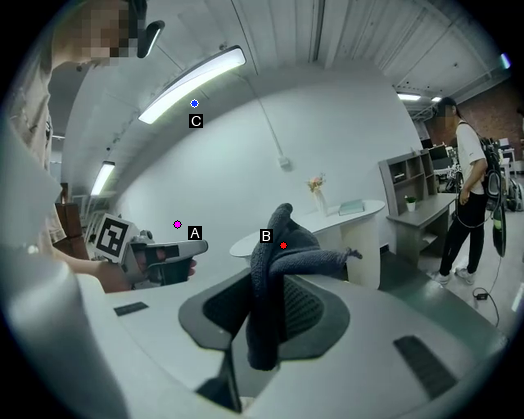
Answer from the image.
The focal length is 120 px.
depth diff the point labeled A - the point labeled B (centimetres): 136
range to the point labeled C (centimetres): 123
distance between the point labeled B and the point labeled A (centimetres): 180
